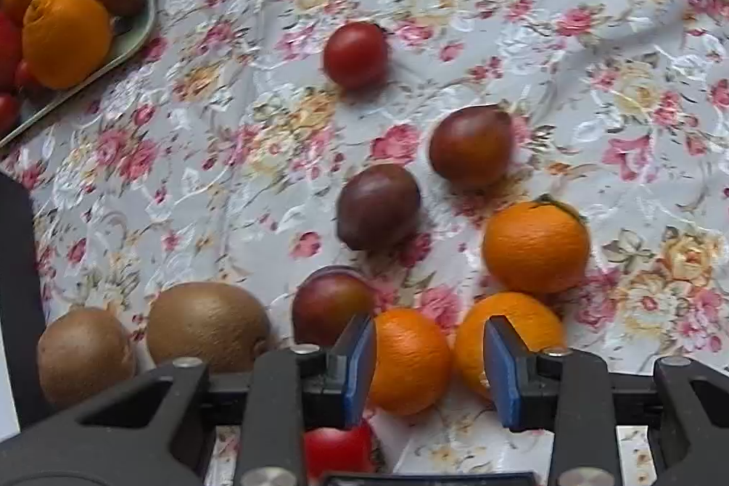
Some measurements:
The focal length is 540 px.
Q1. From the camera's view, compared with the green plate at (132, 31), is the small orange at (414, 358) right or left?
A1. right

Q2. Would a person carrying the green plate at (132, 31) over to the cherry tomato at (357, 47) have to move it toward the right or the left side of the photo?
A2. right

Q3. Camera-relative depth: does the small orange at (414, 358) move closer or farther to get to the green plate at (132, 31)?
A3. farther

Q4. To bring the cherry tomato at (357, 47) over to the small orange at (414, 358), does the robot need to move it down or up in the image?
A4. down

Q5. Quick check: is the cherry tomato at (357, 47) more than 5 cm wide?
A5. No.

